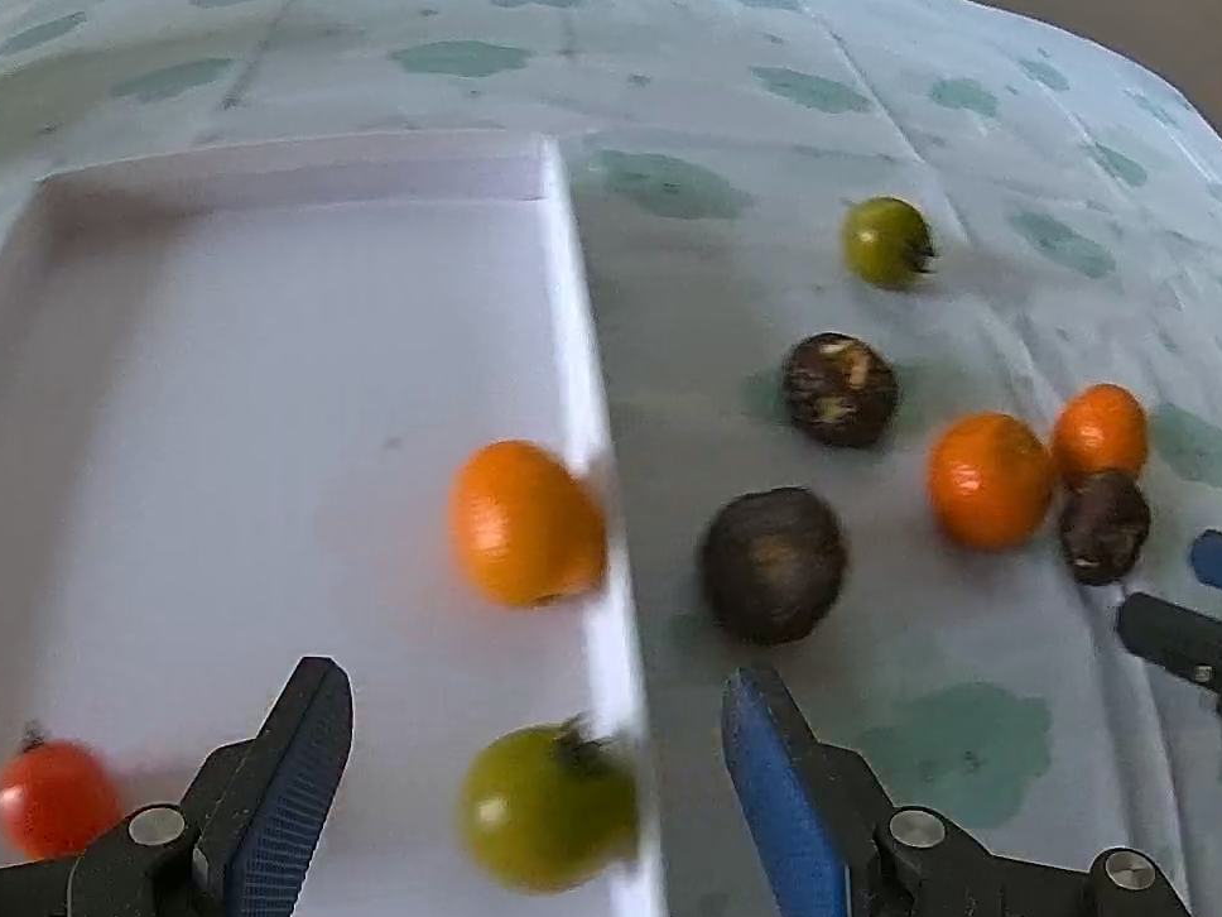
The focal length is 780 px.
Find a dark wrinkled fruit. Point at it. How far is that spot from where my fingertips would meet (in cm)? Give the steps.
Where the fingertips would meet: pixel (530, 673), depth ≈ 13.1 cm
Dark wrinkled fruit: pixel (770, 560), depth ≈ 18.5 cm
Forward = object depth - fingertip depth = 18.5 - 13.1 = 5.4 cm
Right of the fingertips ≈ 5.9 cm
Down from the fingertips ≈ -1.3 cm
Distance = sqrt(forward^2 + right^2 + down^2) = sqrt(5.4^2 + 5.9^2 + (-1.3)^2) = 8.1 cm
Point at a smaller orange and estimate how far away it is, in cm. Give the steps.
Position in the image: (525, 519)
Opposite edges: (505, 441), (546, 602)
Span in the image = sqrt((546 - 505)^2 + (602 - 441)^2) = 166 px
True span ≈ 3.9 cm
Distance = focal length * true span / span in the image = 780 * 3.9 / 166 = 18.3 cm
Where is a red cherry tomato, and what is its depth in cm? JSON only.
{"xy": [56, 793], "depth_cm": 13.5}
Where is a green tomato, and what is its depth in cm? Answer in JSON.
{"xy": [545, 805], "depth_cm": 14.0}
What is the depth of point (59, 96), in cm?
34.7
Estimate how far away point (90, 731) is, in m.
0.171
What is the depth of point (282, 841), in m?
0.082
